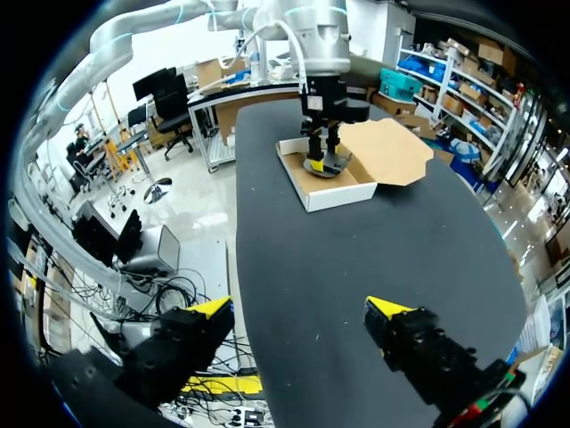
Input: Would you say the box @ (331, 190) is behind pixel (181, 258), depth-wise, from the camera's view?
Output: no
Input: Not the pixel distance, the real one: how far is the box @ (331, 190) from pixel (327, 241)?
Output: The box @ (331, 190) and pixel (327, 241) sit about 86 millimeters from each other.
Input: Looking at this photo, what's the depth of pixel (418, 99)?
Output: Relative to the camera, pixel (418, 99) sits at a depth of 2057 millimeters.
